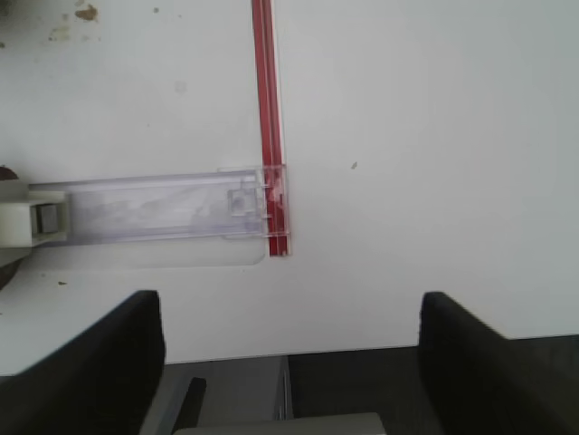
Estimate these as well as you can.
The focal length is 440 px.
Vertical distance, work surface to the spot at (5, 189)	1.2 inches
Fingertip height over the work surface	5.0 inches
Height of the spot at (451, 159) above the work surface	0.0 inches
